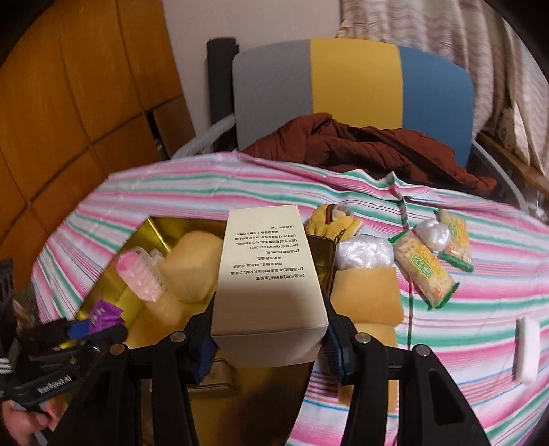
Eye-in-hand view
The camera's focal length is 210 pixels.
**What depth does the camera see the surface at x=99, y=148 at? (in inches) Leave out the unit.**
27.1

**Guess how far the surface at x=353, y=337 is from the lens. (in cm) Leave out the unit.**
7.3

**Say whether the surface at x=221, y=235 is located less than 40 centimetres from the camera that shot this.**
yes

